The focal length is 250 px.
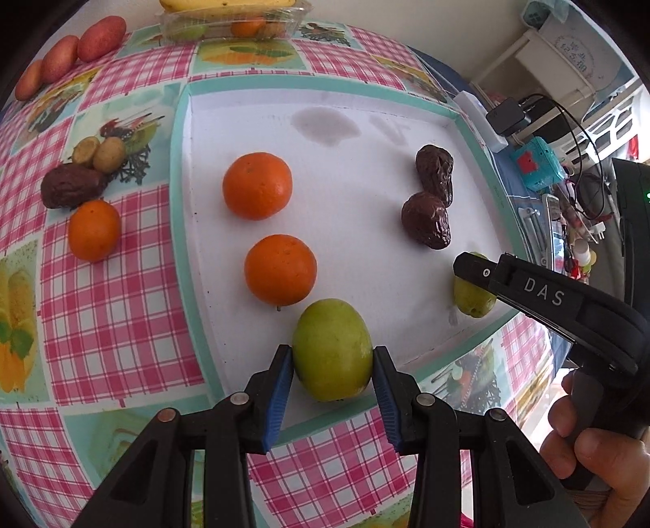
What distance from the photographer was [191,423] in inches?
2.60

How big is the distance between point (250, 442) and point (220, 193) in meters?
0.14

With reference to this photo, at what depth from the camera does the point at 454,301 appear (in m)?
0.18

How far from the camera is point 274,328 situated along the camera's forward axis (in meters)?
0.13

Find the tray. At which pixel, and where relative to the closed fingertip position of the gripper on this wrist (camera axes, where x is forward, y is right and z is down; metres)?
[181,163], offset (-0.016, -0.087, -0.107)

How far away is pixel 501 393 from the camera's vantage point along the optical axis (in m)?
0.19

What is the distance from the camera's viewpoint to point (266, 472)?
11.3 cm

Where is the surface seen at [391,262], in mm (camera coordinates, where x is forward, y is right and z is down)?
(168, 43, -16)

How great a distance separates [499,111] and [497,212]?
203 millimetres

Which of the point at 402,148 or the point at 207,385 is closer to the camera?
the point at 207,385

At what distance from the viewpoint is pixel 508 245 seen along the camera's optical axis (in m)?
0.22

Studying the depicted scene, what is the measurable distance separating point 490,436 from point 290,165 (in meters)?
0.18

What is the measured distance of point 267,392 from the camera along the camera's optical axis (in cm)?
8.1

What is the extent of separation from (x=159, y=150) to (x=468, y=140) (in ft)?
1.02

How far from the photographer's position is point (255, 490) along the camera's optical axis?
0.11m

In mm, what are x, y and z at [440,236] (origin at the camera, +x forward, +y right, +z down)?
(163, 79, -35)

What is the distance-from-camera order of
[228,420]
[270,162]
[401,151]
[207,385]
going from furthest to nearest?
[401,151]
[270,162]
[207,385]
[228,420]

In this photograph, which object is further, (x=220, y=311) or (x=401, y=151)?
(x=401, y=151)
